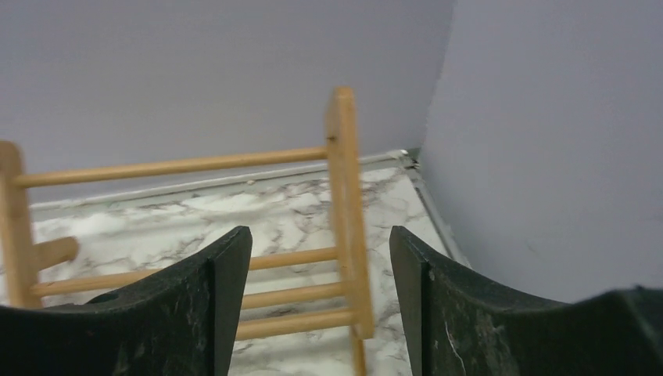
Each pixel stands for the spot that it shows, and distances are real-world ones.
The estimated distance from the spot at pixel (573,35) to the spot at pixel (442,237) is 27.4 cm.
The distance between the lens and the spot at pixel (98,141) is 45.3 cm.
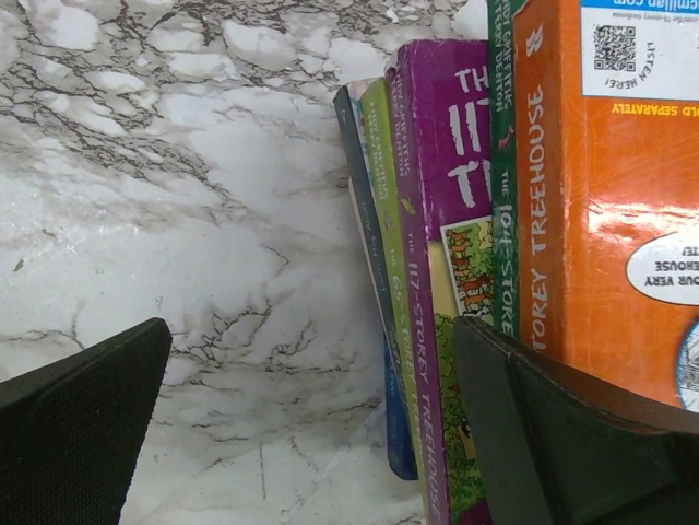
The estimated distance from the spot at pixel (31,471) to the spot at pixel (584,43) is 15.5 cm.
The distance between the lens and the spot at pixel (446,66) is 16.8 cm.
